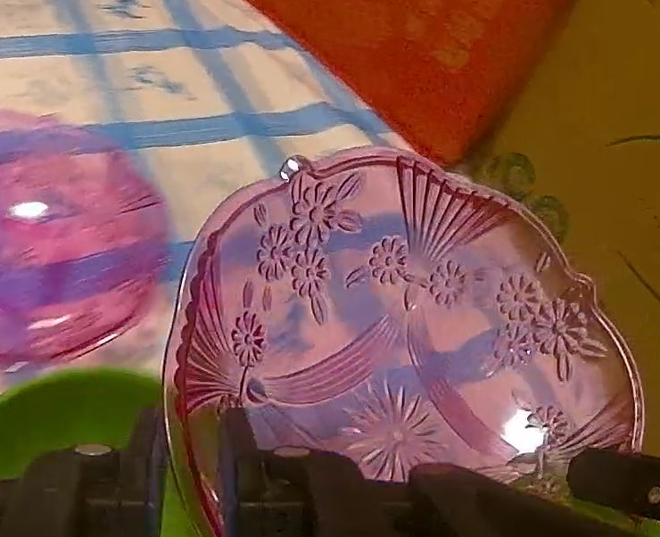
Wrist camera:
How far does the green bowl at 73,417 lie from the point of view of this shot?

Around 26.6 centimeters.

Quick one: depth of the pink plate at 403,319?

Around 23.7 centimeters.

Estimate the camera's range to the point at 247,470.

Around 10.4 centimeters.

